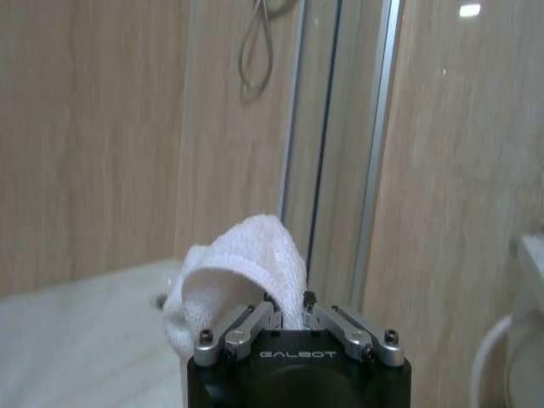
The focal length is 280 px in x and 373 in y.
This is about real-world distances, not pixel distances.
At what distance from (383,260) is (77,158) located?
956 millimetres

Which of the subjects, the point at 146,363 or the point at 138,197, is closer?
the point at 146,363

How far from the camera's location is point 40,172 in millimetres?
798

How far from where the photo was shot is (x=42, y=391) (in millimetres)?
625

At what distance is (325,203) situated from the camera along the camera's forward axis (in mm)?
843

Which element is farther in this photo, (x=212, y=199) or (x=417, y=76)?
(x=212, y=199)

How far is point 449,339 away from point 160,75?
3.757 feet

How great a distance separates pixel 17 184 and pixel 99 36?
40.8 cm

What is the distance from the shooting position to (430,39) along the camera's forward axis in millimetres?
704

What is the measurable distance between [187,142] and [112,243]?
398 mm

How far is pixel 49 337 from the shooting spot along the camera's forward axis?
74.2 centimetres

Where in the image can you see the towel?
(242, 272)

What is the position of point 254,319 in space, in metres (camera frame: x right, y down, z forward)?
(-0.011, 0.047, 0.158)

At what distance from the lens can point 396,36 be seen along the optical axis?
73.9 cm

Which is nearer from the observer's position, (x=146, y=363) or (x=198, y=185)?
(x=146, y=363)

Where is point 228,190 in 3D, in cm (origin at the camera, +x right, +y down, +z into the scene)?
(-17.0, -5.1, 103.1)

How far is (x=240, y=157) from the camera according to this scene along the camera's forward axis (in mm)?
999

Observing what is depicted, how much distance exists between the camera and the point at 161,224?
1.163 meters
